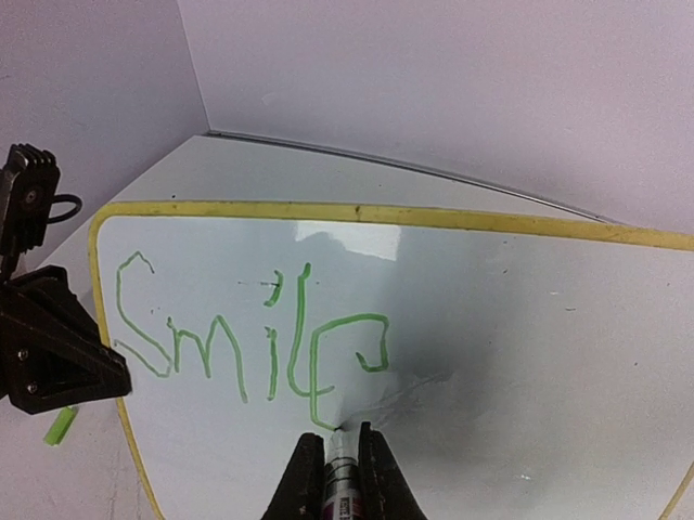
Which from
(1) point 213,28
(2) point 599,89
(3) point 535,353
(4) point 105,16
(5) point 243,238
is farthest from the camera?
(1) point 213,28

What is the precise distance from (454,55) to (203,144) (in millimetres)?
447

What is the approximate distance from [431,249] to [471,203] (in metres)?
0.34

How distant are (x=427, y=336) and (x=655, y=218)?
1.546 ft

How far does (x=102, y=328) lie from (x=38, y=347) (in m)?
0.04

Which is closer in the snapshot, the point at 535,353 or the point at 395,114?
the point at 535,353

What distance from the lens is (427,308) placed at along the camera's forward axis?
12.7 centimetres

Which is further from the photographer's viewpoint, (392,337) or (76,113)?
(76,113)

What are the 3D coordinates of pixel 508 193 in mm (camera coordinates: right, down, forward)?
(215, -87, 440)

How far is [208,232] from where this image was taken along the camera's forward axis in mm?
143

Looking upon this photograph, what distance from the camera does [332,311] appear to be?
0.443ft

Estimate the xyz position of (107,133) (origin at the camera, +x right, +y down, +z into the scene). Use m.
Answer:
(-0.364, -0.200, 0.487)

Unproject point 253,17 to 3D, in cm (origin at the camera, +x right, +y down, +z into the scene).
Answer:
(-13.0, -36.6, 47.1)

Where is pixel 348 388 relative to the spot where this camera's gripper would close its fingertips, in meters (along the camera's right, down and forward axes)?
(0.001, -0.002, 0.044)

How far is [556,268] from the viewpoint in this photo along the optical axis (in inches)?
4.50

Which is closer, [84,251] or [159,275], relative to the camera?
[159,275]

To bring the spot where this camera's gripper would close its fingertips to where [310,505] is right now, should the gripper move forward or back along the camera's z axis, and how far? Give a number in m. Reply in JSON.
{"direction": "back", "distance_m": 0.030}

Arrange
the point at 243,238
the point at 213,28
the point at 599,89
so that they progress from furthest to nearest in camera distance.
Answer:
the point at 213,28
the point at 599,89
the point at 243,238

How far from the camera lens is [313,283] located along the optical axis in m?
0.14

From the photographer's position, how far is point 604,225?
11.0cm

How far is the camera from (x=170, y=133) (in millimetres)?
601

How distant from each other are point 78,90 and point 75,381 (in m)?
0.47

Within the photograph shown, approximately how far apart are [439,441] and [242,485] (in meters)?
0.10

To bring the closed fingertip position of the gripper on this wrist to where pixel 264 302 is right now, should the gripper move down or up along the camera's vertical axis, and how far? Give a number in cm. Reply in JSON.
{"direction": "up", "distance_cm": 3.5}

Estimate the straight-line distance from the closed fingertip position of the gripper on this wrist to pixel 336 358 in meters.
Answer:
0.05

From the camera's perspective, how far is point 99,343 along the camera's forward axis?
0.546 ft

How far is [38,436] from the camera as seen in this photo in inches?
9.72
